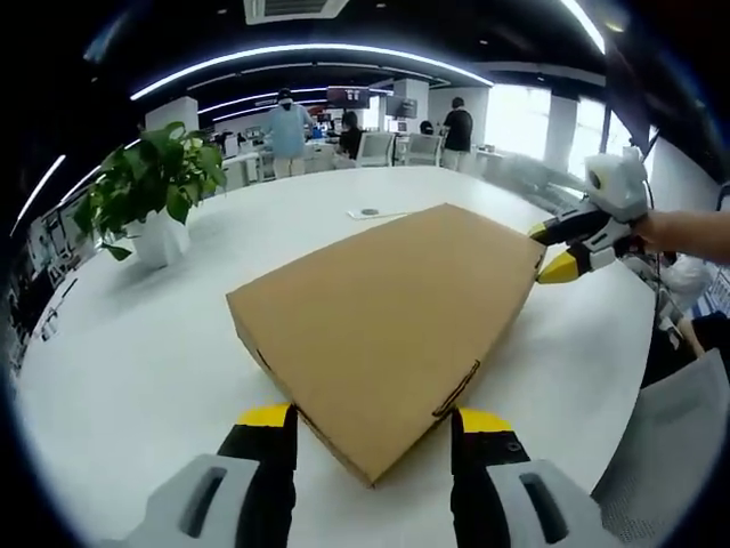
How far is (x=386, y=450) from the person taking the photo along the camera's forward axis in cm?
8.0

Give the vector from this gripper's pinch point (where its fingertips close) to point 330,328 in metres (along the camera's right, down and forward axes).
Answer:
(-0.022, -0.035, 0.003)

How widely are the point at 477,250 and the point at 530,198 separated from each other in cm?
291.6

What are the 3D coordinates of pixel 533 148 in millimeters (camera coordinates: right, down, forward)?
(2912, -2782, 3103)

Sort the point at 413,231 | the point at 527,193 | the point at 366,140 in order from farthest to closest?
the point at 527,193 → the point at 366,140 → the point at 413,231

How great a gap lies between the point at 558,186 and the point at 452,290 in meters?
2.40

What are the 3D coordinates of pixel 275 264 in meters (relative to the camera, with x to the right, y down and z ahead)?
(-0.159, -0.054, 0.352)

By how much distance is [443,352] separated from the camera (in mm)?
118

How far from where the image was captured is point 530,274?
0.586ft

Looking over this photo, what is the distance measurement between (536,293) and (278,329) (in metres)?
0.35

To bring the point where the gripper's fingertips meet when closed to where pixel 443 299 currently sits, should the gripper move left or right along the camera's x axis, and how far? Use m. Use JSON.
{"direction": "right", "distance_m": 0.045}

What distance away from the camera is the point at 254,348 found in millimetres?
121

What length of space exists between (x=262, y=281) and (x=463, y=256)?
16.0 centimetres

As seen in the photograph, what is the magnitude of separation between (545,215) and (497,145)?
14.891 ft

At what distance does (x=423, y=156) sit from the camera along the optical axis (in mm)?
2828

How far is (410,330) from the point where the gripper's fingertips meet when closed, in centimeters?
3.9

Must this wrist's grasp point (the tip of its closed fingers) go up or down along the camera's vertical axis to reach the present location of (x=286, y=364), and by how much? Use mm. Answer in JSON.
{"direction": "up", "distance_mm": 18}

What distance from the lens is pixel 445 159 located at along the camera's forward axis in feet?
9.82

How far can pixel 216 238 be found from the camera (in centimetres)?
44.0

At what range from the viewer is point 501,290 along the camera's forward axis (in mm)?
159

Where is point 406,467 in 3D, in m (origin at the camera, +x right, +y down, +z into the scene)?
(0.022, 0.126, 0.146)

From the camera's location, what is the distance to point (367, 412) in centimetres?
9.3

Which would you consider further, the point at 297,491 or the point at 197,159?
the point at 197,159

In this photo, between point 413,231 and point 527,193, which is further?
point 527,193

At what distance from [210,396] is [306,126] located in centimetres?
294.2

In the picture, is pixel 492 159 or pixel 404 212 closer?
pixel 404 212

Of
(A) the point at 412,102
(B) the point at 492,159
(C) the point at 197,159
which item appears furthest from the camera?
(B) the point at 492,159
